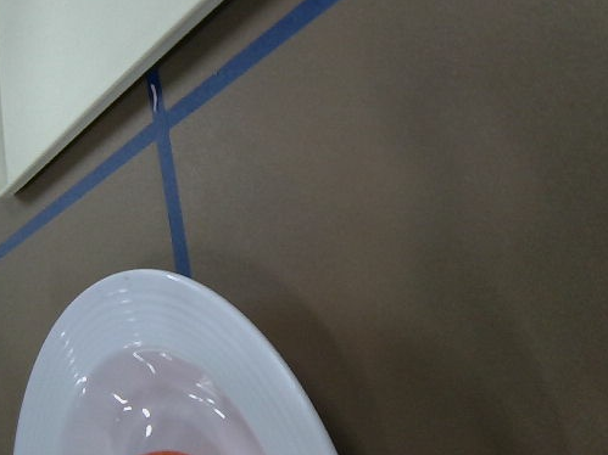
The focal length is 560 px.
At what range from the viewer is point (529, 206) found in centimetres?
15.9

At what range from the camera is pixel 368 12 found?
0.655 ft

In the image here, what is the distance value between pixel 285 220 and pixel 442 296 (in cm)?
7.1

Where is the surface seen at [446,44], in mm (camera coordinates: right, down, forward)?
(44, -57, 179)

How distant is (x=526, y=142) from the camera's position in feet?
0.528

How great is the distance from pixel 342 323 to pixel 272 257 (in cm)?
4.2

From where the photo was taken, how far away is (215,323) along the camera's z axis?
18.6 centimetres

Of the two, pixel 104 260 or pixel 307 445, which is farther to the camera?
pixel 104 260

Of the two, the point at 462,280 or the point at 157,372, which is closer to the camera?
the point at 462,280

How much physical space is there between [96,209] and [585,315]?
0.829ft

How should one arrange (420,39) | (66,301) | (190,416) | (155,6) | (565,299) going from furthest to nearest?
(66,301)
(155,6)
(190,416)
(420,39)
(565,299)

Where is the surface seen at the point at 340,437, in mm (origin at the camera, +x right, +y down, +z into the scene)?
(13, 73, 194)

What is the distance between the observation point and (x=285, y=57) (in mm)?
224

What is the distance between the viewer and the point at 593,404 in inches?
5.69

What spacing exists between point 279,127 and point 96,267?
0.149 meters

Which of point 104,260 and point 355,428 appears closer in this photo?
point 355,428

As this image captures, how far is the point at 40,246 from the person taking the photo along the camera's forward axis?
0.356 m

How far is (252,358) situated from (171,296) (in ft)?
0.155

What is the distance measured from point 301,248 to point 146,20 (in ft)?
0.519

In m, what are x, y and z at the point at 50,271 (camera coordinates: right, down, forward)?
(-0.158, 0.028, 0.345)

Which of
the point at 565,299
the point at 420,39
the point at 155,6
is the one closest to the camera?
the point at 565,299

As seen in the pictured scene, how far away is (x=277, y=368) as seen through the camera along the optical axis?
6.48 inches

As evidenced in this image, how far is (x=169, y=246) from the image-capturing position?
0.869ft
